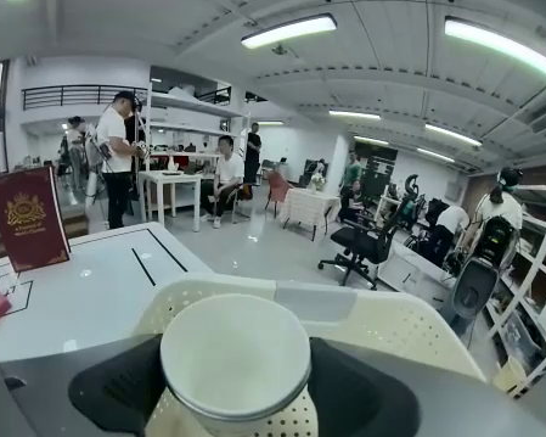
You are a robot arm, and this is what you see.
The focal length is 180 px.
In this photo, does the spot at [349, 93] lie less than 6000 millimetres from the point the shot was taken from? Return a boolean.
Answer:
True
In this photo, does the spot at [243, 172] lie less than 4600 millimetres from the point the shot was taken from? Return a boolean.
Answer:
True
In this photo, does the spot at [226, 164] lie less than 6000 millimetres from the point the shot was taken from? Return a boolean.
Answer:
True
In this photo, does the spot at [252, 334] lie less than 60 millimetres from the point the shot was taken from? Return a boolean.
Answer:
False
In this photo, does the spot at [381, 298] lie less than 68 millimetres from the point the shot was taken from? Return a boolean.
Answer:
False
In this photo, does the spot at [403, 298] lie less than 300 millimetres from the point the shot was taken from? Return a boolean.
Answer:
True
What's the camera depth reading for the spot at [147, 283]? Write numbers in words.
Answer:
Two hundred eighty-five millimetres.
